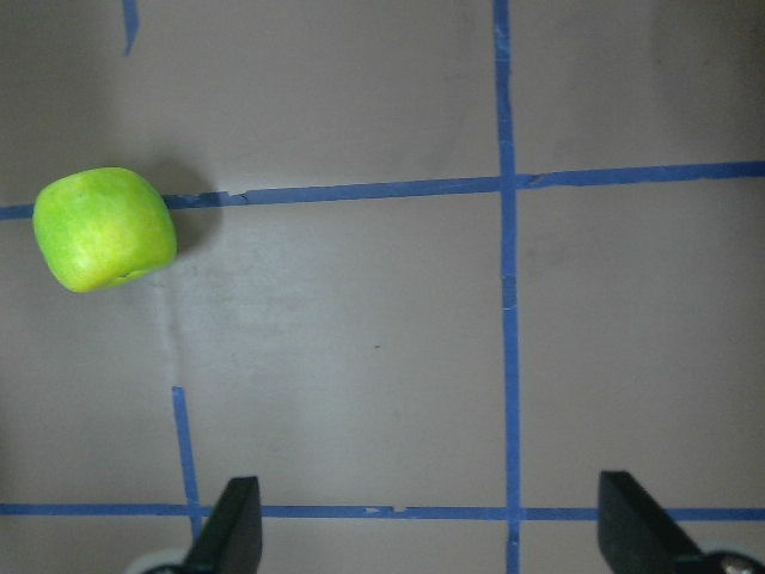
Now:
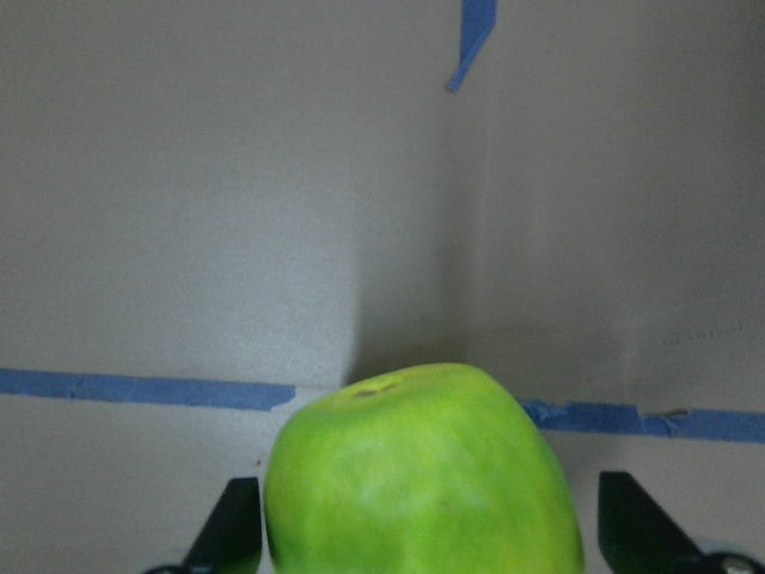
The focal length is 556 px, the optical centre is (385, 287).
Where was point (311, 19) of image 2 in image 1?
[63, 27]
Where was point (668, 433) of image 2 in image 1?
[244, 202]
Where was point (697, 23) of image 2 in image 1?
[218, 17]
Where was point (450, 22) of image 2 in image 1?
[120, 24]
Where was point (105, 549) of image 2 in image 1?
[0, 301]
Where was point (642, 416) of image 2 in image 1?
[230, 195]
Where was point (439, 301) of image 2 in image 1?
[136, 151]
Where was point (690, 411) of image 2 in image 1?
[250, 191]
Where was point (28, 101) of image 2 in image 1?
out of view
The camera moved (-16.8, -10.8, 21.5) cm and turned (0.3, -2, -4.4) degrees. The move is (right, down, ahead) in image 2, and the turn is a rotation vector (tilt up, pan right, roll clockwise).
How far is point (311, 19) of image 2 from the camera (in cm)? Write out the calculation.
In image 1: (63, 27)
Lens distortion: small
Corrected for the turn = (63, 27) rotated by (-0.3, 2, 4.4) degrees = (109, 13)
Shift in x = 109 - 311 = -202 px
Pixels from centre = 109 - 385 = -276 px
Depth = (focal length · move right - pixels from centre · move ahead) / shift = (556 · (-16.8) - (-276) · 21.5) / (-202) = (-9340.8 - (-5934)) / (-202) = -3406.8 / (-202) = 16.9 cm
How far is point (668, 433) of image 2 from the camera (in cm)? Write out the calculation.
In image 1: (244, 202)
Lens distortion: small
Corrected for the turn = (244, 202) rotated by (-0.3, 2, 4.4) degrees = (271, 196)
Shift in x = 271 - 668 = -397 px
Pixels from centre = 271 - 385 = -114 px
Depth = (focal length · move right - pixels from centre · move ahead) / shift = (556 · (-16.8) - (-114) · 21.5) / (-397) = (-9340.8 - (-2451)) / (-397) = -6889.8 / (-397) = 17.4 cm
